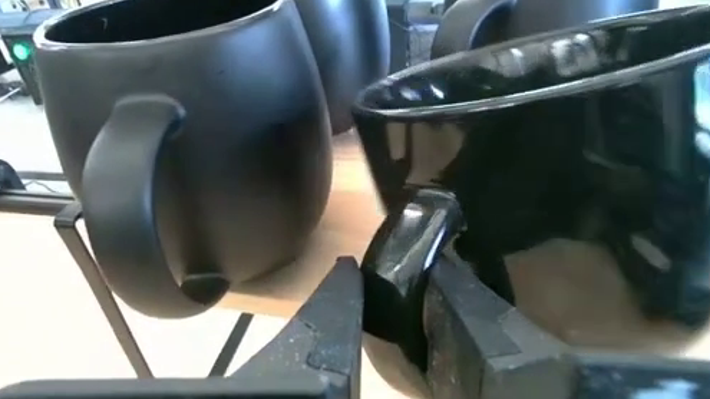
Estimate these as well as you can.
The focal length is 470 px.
Find the depth of the black mug located at x=601, y=168. Answer in mm. A rough figure will do.

100 mm.

Find the depth of the spot at x=122, y=269. Answer in mm. A rough figure will do.

119 mm.

Find the depth of the spot at x=339, y=3. Answer in mm. A rough figure will do.

243 mm.

Find the depth of the spot at x=167, y=71. Answer in mm. A rough figure will do.

131 mm.

Find the depth of the spot at x=600, y=190. Answer in mm. A rough figure will do.

102 mm.

Find the depth of the spot at x=53, y=329. Answer in mm. A rough figure will do.

381 mm.

Find the distance between the black mug located at x=601, y=168 and the spot at x=45, y=330. Answer in mm. A rough figure will do.

437 mm.

